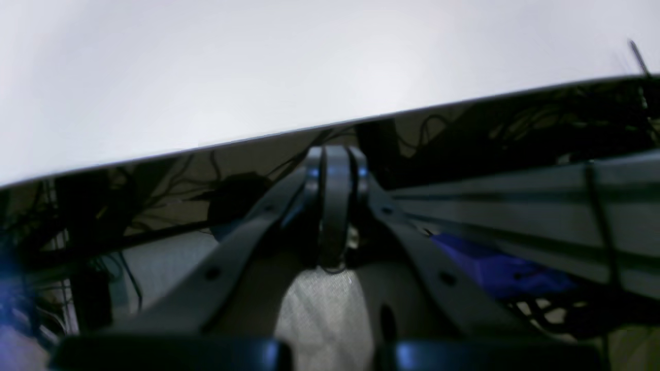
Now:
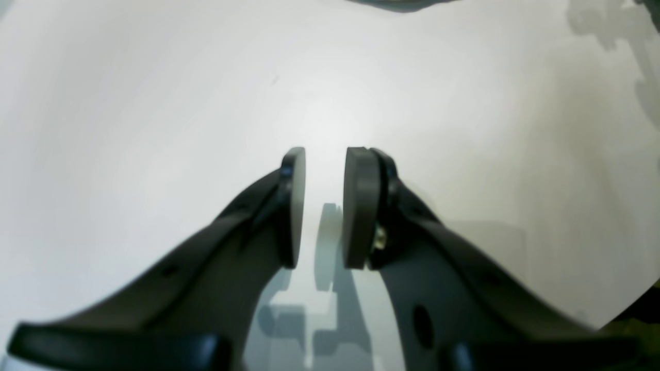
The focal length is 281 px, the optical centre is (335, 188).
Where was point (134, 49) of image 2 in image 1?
out of view
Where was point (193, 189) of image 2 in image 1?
out of view
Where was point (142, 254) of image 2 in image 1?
out of view
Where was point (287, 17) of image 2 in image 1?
out of view
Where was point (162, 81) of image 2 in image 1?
out of view
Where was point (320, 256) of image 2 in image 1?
out of view
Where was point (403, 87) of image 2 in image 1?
out of view
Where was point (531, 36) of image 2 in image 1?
out of view
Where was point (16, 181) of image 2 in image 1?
out of view
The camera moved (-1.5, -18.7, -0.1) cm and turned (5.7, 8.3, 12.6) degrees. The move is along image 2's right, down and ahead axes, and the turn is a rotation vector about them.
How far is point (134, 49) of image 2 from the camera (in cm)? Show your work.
Same point in image 1: out of view, so can't triangulate
Depth by eye ≈ 16.3 cm
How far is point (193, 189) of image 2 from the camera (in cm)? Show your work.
Same point in image 1: out of view, so can't triangulate
Depth by eye ≈ 15.9 cm
